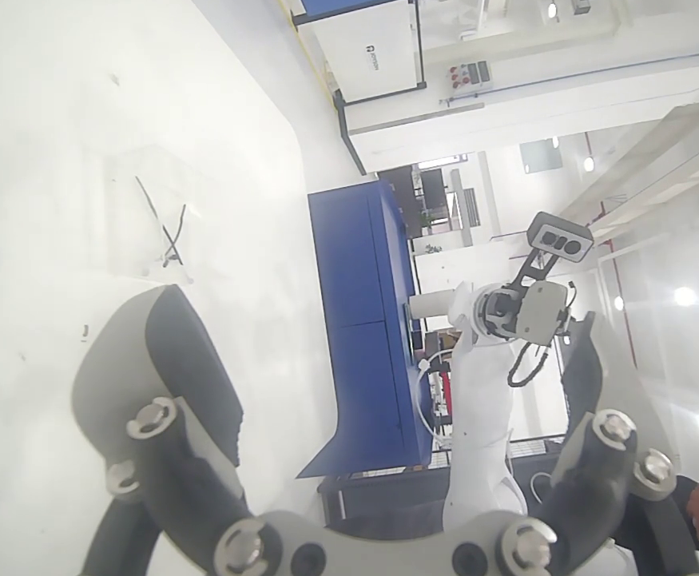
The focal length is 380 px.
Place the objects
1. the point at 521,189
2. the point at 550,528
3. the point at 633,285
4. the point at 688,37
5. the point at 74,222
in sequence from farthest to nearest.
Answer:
1. the point at 521,189
2. the point at 633,285
3. the point at 688,37
4. the point at 74,222
5. the point at 550,528

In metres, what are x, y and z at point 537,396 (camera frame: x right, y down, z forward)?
(3.258, 1.897, 6.268)

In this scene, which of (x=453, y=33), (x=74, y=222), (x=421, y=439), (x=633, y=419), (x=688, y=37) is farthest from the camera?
(x=453, y=33)

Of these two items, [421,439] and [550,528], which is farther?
[421,439]

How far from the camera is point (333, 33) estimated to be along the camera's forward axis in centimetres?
367.9

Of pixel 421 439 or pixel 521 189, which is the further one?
pixel 521 189

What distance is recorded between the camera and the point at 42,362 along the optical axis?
230mm

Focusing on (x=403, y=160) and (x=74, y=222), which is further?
(x=403, y=160)

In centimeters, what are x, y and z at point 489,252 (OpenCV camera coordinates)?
(268.7, -68.2, 715.4)

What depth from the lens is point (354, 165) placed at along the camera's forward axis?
16.583 feet

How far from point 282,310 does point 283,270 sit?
0.224ft

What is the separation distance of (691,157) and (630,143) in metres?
0.823

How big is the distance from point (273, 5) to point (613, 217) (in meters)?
5.627

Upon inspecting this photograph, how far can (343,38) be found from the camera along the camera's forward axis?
3.735 metres

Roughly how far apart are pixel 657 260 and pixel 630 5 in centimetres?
347.5

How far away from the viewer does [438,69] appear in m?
4.393

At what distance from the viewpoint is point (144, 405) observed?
0.081 m

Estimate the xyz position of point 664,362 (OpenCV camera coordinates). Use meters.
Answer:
(4.665, 1.105, 5.044)

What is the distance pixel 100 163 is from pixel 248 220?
0.230 m

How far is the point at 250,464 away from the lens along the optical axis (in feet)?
1.365

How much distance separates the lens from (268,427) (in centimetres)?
47.1

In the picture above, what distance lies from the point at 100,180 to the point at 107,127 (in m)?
0.048

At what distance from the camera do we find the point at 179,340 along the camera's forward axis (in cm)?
9.5
